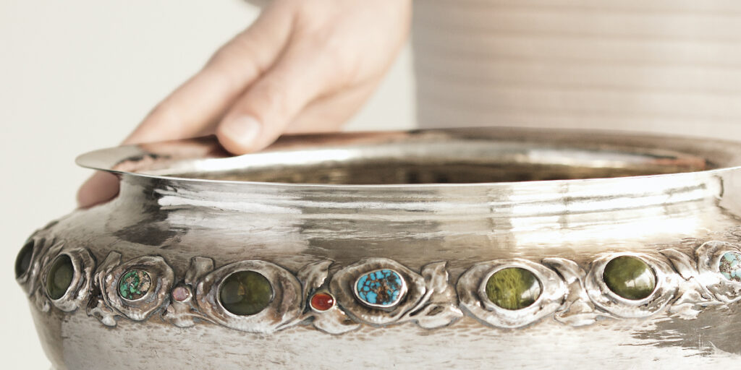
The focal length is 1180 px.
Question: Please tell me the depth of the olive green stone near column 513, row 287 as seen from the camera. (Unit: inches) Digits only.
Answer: 16.9

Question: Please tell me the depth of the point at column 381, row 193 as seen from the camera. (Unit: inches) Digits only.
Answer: 17.2

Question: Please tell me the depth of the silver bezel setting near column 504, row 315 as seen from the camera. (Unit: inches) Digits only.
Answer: 16.8

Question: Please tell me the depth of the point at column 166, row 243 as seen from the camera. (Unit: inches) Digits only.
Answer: 18.1

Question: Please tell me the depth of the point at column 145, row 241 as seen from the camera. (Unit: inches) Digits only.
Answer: 18.3

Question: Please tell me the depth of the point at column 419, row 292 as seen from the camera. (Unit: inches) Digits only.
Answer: 16.8

